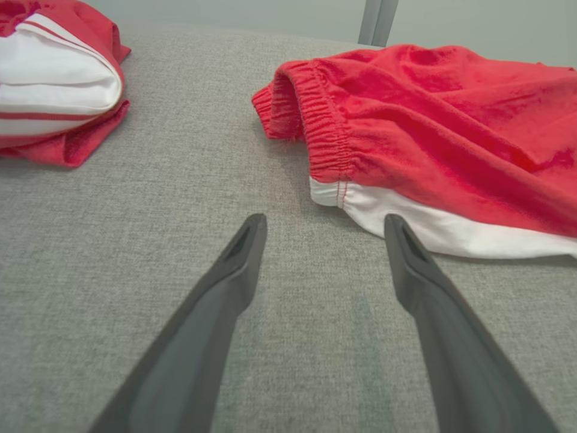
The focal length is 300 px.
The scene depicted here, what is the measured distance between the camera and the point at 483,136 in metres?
0.159

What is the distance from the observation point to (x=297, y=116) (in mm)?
169

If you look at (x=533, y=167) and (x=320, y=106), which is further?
(x=533, y=167)

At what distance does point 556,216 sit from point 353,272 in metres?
0.114

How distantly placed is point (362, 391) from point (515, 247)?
105 mm

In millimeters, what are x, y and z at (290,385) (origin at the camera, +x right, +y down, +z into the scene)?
(1, 64, 112)

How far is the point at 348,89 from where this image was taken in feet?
0.494

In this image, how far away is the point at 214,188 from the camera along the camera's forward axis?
163 millimetres

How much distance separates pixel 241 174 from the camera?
170mm

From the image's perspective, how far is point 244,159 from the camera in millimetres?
178

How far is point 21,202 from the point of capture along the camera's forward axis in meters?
0.152

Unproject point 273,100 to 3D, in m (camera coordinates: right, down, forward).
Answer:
(-0.008, -0.066, 0.166)

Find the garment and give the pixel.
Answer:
(472, 138)

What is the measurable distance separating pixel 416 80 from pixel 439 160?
75mm

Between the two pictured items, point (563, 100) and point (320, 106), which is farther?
point (563, 100)

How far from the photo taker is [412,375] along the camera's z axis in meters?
0.115

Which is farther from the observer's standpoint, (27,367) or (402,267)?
(27,367)

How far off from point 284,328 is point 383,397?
0.153 ft
